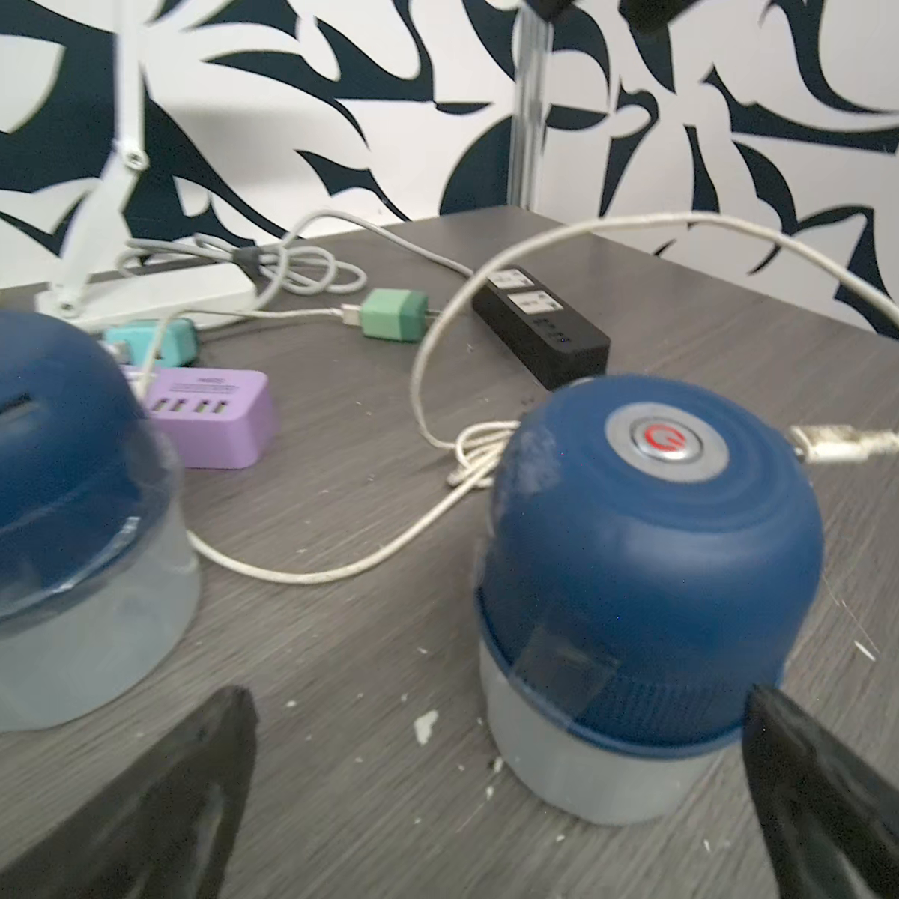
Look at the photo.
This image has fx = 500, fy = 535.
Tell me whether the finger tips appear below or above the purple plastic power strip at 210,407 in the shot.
Below.
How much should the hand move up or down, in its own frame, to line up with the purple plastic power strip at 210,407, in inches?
Down 0.8 inches.
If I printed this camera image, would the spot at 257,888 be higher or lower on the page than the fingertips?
Lower.
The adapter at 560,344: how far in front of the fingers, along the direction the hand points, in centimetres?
Approx. 27.8 centimetres.
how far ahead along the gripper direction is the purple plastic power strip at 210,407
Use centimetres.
Approx. 18.1 centimetres.
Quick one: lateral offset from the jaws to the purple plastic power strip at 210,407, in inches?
Left 5.7 inches.
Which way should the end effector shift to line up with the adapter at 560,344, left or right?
Right.
